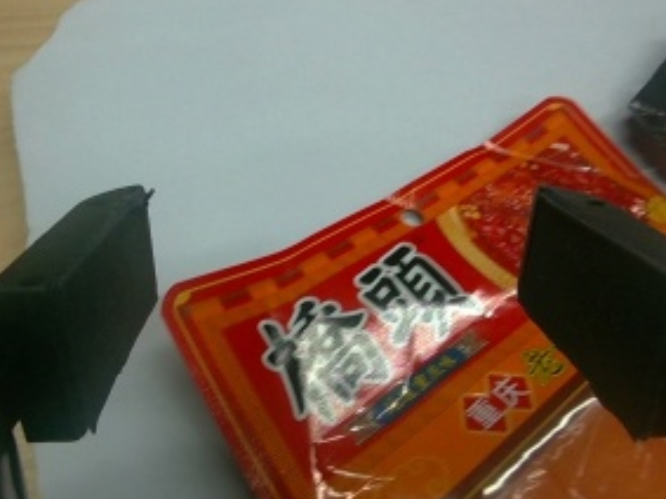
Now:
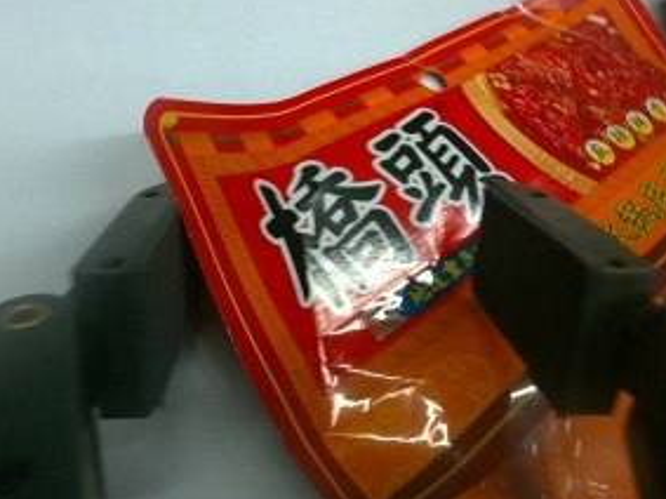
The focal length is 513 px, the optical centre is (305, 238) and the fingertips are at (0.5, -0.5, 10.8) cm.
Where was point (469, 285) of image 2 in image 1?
[436, 393]
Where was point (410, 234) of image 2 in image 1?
[387, 353]
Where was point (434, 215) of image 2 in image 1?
[407, 336]
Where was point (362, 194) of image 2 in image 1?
[348, 322]
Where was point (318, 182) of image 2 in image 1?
[313, 315]
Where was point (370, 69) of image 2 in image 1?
[358, 213]
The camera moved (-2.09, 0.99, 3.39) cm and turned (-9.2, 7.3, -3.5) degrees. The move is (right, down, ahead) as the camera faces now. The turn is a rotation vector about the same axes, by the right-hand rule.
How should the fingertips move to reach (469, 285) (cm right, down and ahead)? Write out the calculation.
Match in image 1: (436, 393)
Lens distortion: small
Without the rotation = (436, 393) rotated by (9.2, -7.3, 3.5) degrees = (358, 309)
Disparity in x = 358 - 469 = -111 px
Pixels from centre = 358 - 305 = 53 px
Depth = (focal length × move right - pixels from centre × move ahead) / disparity = (513 × (-2.09) - 53 × 3.39) / (-111) = (-1072.17 - 179.67) / (-111) = -1251.84 / (-111) = 11.3 cm
Right of the camera = (x - centre x) × depth / focal length = (469 - 305) × 11.3 / 513 = 3.6 cm
Down from the camera = (y - centre y) × depth / focal length = (285 - 238) × 11.3 / 513 = 1.0 cm
Offset = (right, down, depth) - fingertips = (3.6, 1.0, 11.3) - (0.5, -0.5, 10.8) = (3.1, 1.5, 0.5) cm
Between the fingers? maybe
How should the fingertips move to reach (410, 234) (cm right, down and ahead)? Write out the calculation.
Match in image 1: (387, 353)
Lens distortion: small
Without the rotation = (387, 353) rotated by (9.2, -7.3, 3.5) degrees = (315, 271)
Disparity in x = 315 - 410 = -95 px
Pixels from centre = 315 - 305 = 10 px
Depth = (focal length × move right - pixels from centre × move ahead) / disparity = (513 × (-2.09) - 10 × 3.39) / (-95) = (-1072.17 - 33.9) / (-95) = -1106.07 / (-95) = 11.6 cm
Right of the camera = (x - centre x) × depth / focal length = (410 - 305) × 11.6 / 513 = 2.4 cm
Down from the camera = (y - centre y) × depth / focal length = (234 - 238) × 11.6 / 513 = -0.1 cm
Offset = (right, down, depth) - fingertips = (2.4, -0.1, 11.6) - (0.5, -0.5, 10.8) = (1.9, 0.4, 0.8) cm
Between the fingers? maybe
